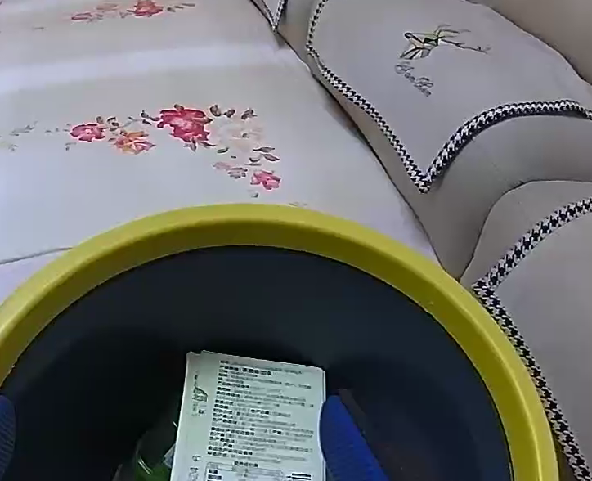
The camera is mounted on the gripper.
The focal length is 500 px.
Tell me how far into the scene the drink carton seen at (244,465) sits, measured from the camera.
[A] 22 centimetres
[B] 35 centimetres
[A] 22 centimetres
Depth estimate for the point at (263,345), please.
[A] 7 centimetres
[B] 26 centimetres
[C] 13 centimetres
[B] 26 centimetres
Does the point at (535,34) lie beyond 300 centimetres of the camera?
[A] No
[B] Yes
[A] No
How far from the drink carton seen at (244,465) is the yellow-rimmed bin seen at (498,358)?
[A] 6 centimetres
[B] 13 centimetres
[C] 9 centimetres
[B] 13 centimetres
